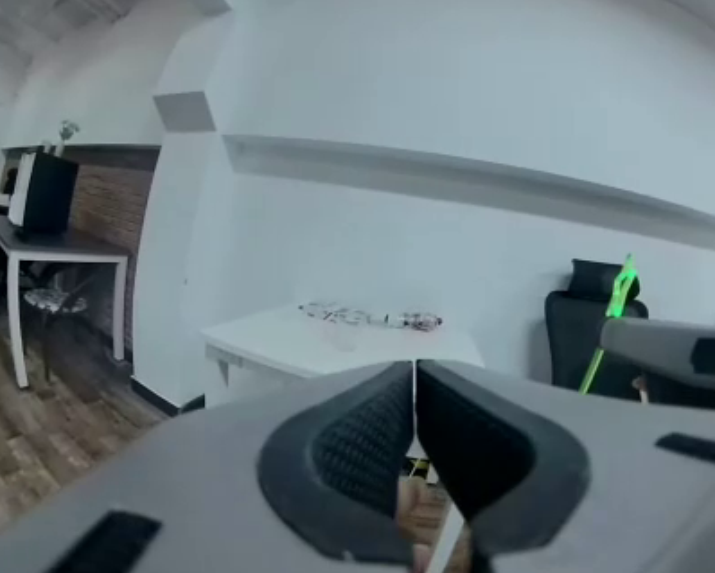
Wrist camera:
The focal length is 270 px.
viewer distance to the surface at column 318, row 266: 127cm.
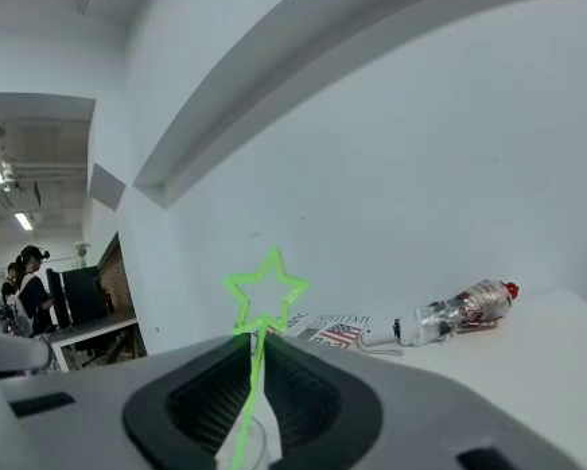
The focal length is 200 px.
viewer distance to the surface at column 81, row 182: 250cm.
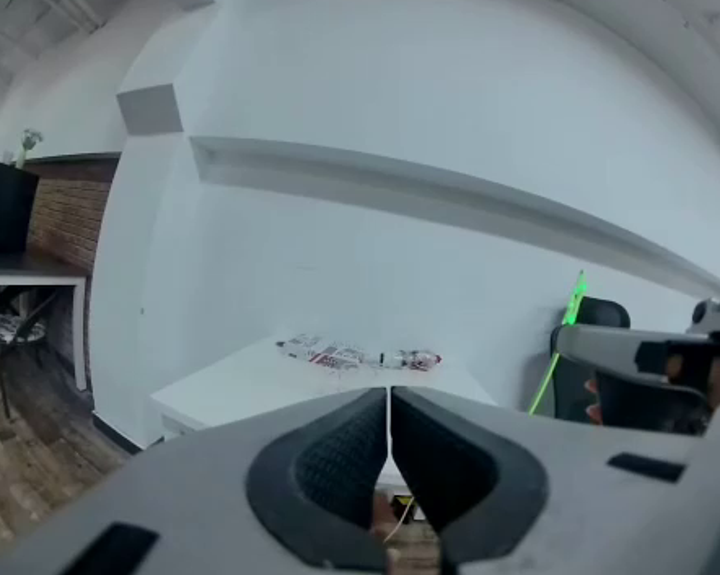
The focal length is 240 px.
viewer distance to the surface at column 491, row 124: 73cm.
